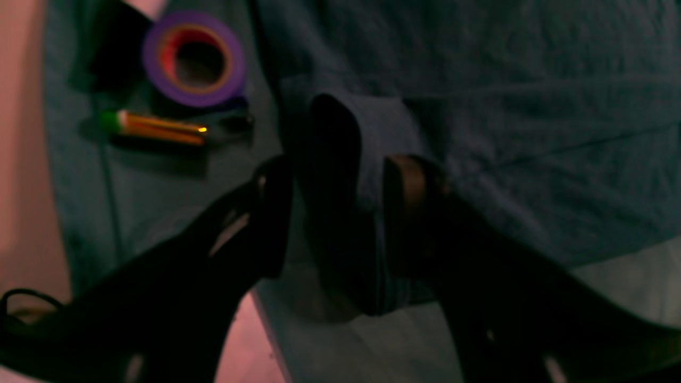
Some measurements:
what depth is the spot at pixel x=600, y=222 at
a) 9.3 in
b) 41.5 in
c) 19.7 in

a)

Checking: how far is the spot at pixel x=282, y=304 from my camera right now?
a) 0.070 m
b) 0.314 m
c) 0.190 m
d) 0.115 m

c)

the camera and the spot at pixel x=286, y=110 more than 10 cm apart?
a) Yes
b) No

a)

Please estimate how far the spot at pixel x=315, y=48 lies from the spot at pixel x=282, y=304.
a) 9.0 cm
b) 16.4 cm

b)

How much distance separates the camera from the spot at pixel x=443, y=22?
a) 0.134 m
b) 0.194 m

b)

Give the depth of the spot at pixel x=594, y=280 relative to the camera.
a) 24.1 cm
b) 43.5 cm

a)

